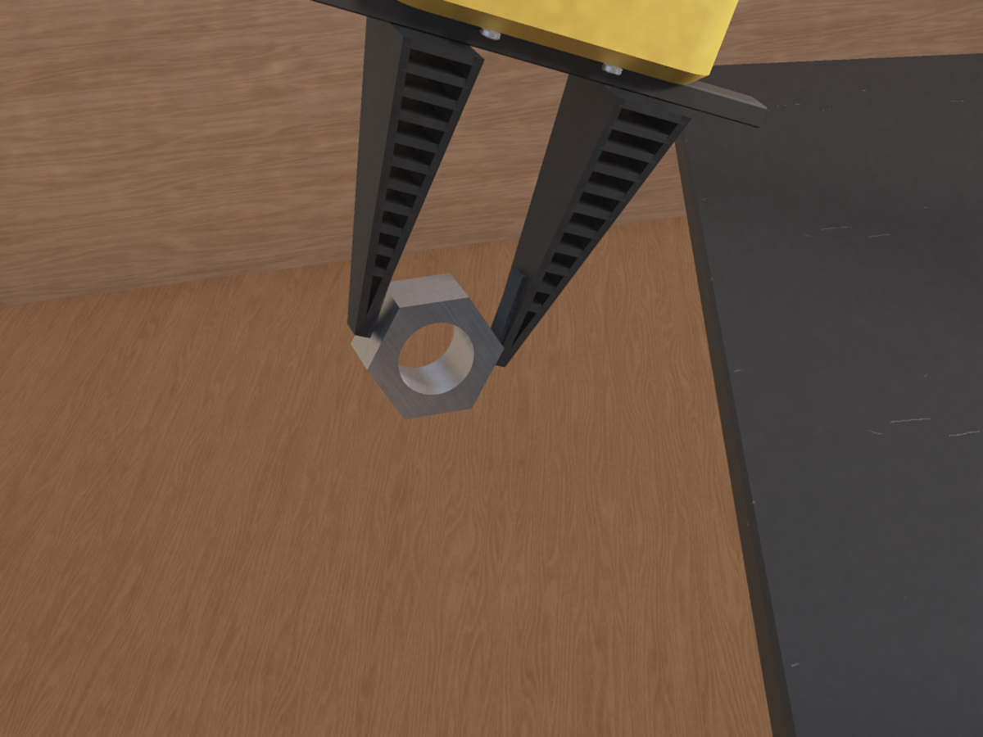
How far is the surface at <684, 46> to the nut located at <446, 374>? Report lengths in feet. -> Straight line: 0.3 ft.
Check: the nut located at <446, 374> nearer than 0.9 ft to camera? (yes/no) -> No
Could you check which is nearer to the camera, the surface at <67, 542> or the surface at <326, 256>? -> The surface at <67, 542>, I think.
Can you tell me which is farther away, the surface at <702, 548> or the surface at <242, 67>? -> The surface at <242, 67> sits farther back.
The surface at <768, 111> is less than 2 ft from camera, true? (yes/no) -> No
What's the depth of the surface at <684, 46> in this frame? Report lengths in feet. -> Around 1.7 ft.
